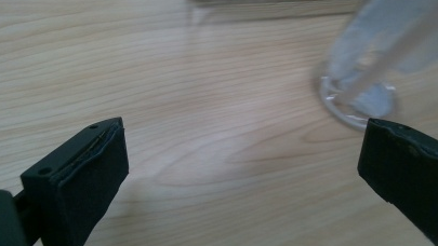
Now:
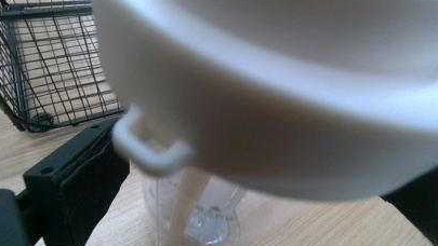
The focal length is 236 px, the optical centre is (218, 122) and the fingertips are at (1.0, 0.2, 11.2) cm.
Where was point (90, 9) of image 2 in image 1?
out of view
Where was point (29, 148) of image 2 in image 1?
[195, 8]
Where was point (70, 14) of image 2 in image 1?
out of view
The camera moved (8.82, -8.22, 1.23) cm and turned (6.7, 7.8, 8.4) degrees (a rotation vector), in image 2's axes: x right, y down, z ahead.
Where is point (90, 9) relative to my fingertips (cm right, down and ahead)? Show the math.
Match in image 1: out of view, so can't triangulate
Depth by eye: about 13.8 cm
Right of the camera = (x - centre x) * depth / focal length = (90 - 218) * 13.8 / 236 = -7.5 cm
Down from the camera = (y - centre y) * depth / focal length = (9 - 122) * 13.8 / 236 = -6.6 cm
From the fingertips = (right, down, depth) - fingertips = (-7.5, -6.6, 13.8) - (1.0, 0.2, 11.2) = (-8.5, -6.8, 2.6) cm
Would closing now pinch that exact spot? no
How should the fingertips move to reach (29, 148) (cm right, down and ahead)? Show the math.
Match in image 1: (195, 8)
Lens distortion: small
Corrected for the turn = (195, 8) rotated by (-6.7, -7.8, -8.4) degrees = (150, 44)
Shift in x = 150 - 29 = 121 px
Pixels from centre = 150 - 218 = -68 px
Depth = (focal length * move right - pixels from centre * move ahead) / shift = (236 * 8.82 - (-68) * 1.23) / 121 = (2081.52 - (-83.64)) / 121 = 2165.16 / 121 = 17.9 cm
Right of the camera: about -14.5 cm
Down from the camera: about 2.0 cm
From the fingertips = (right, down, depth) - fingertips = (-14.5, 2.0, 17.9) - (1.0, 0.2, 11.2) = (-15.5, 1.8, 6.7) cm
Would closing now pinch that exact spot? no
